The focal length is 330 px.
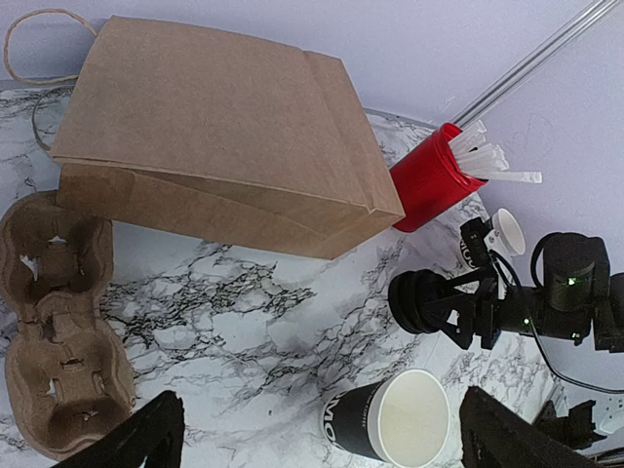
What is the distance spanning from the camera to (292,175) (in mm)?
244

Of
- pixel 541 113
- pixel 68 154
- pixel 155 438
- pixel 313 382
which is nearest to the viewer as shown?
pixel 155 438

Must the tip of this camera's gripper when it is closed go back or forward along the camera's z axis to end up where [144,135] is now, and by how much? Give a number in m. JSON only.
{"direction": "forward", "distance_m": 0.089}

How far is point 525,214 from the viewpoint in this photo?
0.709 m

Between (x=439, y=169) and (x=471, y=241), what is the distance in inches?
4.45

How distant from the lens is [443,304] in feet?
1.215

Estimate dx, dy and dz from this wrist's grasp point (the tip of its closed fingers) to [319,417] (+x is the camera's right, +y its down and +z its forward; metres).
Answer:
(0.001, 0.131, 0.216)

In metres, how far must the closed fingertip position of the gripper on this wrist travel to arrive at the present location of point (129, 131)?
0.190

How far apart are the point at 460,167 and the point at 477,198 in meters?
0.392

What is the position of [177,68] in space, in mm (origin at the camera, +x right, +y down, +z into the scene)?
(-118, -145, 235)

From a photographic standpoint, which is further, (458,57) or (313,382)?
(458,57)

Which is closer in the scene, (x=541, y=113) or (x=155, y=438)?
(x=155, y=438)

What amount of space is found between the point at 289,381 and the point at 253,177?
20.9 centimetres

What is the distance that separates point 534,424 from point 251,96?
74.7 centimetres

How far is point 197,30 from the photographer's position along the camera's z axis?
0.959ft

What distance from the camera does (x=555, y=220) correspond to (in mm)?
645

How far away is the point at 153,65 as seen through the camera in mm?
222

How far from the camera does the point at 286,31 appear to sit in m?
0.416

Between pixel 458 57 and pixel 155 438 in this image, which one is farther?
pixel 458 57

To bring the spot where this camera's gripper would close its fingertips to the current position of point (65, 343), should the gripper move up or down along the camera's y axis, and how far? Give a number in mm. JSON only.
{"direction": "down", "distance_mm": 26}

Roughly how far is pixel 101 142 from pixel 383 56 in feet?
1.694

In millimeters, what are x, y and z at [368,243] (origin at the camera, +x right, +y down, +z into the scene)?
(70, 4, 457)

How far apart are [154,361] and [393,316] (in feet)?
0.974

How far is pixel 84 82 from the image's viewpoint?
0.577ft

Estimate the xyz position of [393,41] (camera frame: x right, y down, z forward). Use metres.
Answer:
(0.132, -0.346, 0.492)

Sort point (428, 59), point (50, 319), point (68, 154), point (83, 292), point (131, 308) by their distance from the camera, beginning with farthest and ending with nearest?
point (428, 59) → point (131, 308) → point (83, 292) → point (50, 319) → point (68, 154)

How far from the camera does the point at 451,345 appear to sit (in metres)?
0.460
